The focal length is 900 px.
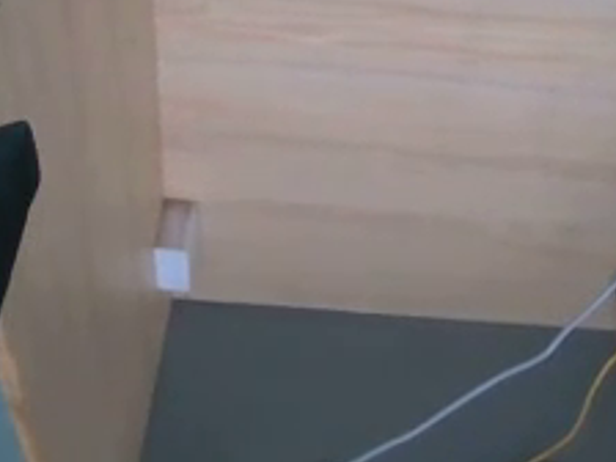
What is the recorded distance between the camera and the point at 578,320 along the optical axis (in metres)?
1.280

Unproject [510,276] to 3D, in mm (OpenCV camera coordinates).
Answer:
(270, 61, 1229)

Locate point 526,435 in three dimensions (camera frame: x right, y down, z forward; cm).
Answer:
(28.2, 26.4, 119.8)

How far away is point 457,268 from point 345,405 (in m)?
0.231

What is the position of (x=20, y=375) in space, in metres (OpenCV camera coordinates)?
(-0.175, 0.088, 0.572)

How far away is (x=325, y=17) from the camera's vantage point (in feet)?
3.058

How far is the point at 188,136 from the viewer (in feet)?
3.475

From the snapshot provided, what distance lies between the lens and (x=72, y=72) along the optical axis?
0.624 meters

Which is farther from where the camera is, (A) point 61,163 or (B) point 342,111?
(B) point 342,111

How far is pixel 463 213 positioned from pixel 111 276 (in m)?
0.486

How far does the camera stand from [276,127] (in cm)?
104.7

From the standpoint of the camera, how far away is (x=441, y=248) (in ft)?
3.916

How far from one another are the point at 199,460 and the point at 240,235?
282 mm

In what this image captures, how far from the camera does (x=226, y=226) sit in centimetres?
117.4

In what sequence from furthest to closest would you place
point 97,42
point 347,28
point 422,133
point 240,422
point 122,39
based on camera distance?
point 240,422, point 422,133, point 347,28, point 122,39, point 97,42

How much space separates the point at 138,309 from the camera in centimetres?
101.9

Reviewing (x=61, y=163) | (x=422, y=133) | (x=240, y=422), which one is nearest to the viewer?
(x=61, y=163)

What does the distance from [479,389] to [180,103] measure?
0.552m

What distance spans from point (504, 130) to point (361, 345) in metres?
0.380

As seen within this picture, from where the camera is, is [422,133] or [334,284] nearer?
[422,133]

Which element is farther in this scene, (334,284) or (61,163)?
(334,284)

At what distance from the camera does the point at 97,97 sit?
71.0cm

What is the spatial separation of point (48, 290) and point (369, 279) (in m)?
0.678
